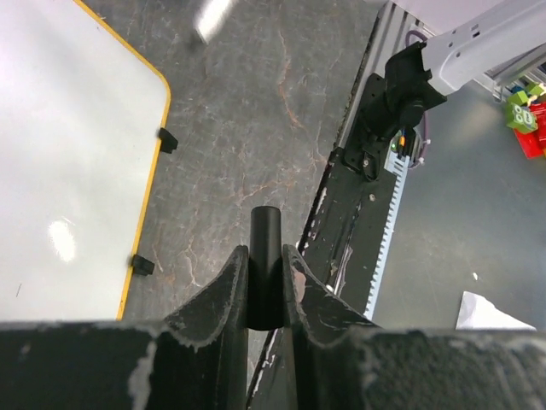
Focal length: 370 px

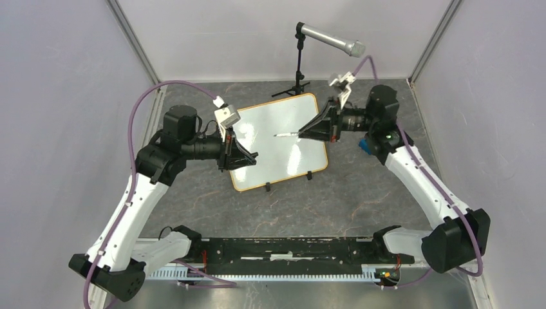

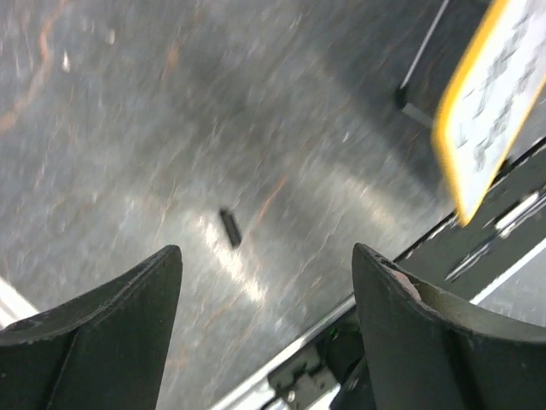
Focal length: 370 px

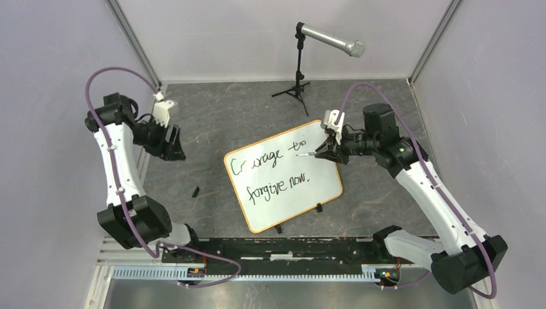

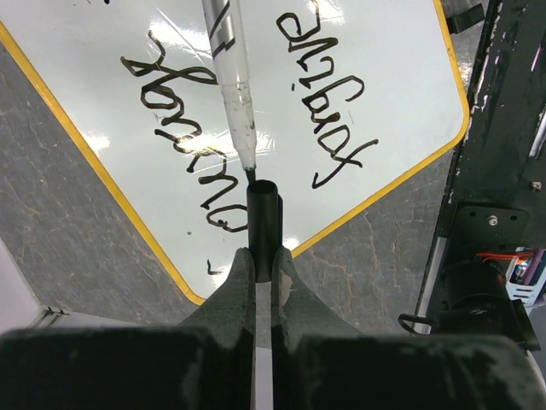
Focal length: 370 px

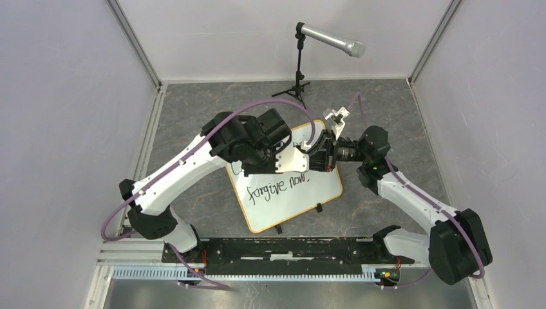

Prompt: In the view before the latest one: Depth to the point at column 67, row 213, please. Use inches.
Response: approx. 22.4in

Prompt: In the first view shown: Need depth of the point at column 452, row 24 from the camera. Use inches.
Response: approx. 29.4in

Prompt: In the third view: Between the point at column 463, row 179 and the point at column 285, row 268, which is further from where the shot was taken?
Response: the point at column 285, row 268

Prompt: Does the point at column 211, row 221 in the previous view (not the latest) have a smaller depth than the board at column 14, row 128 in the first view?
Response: yes

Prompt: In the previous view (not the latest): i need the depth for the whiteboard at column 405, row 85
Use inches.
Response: approx. 11.4in

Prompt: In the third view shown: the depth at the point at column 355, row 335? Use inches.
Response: approx. 16.6in

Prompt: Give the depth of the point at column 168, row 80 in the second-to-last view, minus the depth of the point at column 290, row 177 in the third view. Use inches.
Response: -7.2in

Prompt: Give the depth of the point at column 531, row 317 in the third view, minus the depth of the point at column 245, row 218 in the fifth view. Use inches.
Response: 10.1in

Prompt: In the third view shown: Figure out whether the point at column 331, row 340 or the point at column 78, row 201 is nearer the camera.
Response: the point at column 78, row 201

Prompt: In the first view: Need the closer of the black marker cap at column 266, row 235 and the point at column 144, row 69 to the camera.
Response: the black marker cap at column 266, row 235

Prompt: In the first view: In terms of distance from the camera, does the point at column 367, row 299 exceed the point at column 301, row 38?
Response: no

